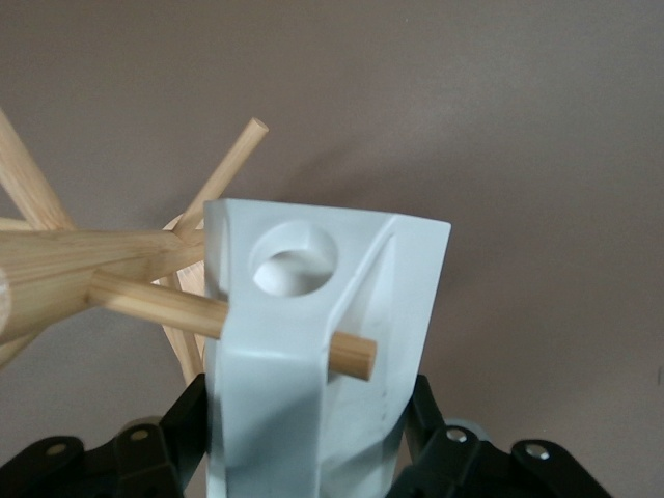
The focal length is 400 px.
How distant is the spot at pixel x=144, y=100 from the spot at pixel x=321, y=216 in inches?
11.7

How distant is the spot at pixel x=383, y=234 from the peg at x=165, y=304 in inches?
2.6

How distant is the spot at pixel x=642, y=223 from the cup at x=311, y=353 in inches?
18.3

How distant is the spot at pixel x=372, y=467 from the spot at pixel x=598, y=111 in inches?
16.8

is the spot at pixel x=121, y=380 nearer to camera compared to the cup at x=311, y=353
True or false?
False

